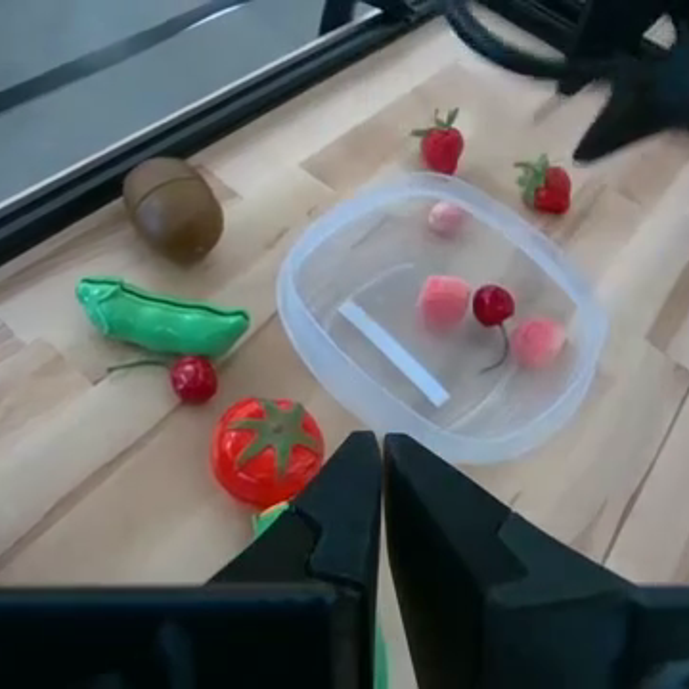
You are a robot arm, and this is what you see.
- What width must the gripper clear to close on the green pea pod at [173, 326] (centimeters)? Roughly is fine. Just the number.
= 3
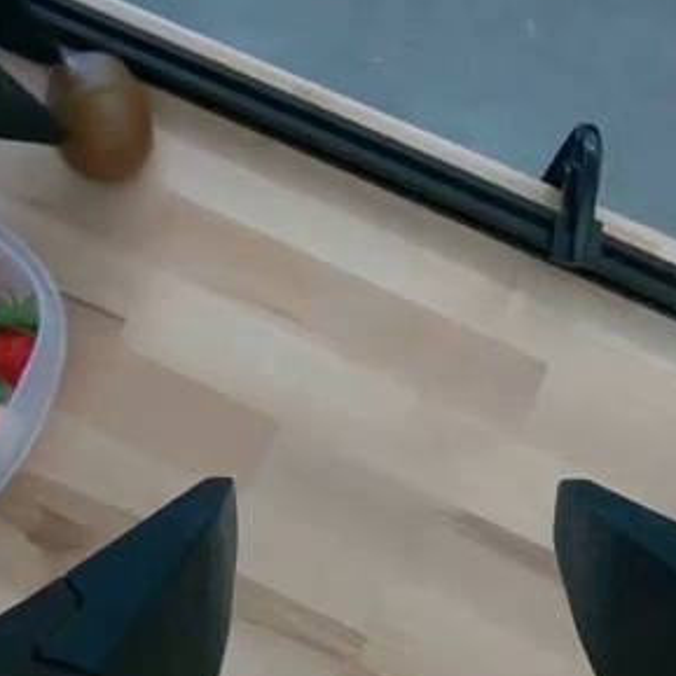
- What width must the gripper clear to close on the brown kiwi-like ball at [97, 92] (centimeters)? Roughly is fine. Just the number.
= 4
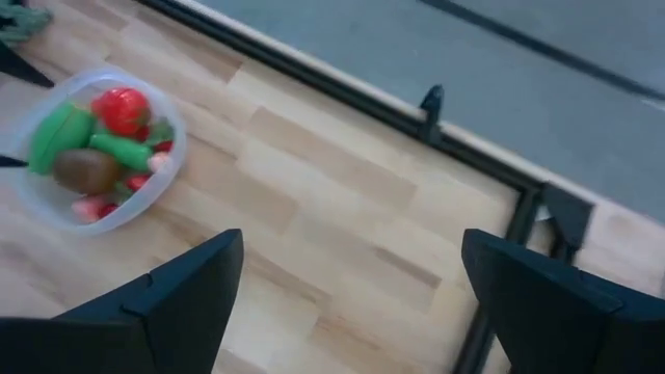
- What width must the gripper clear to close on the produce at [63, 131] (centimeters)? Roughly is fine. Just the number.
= 4
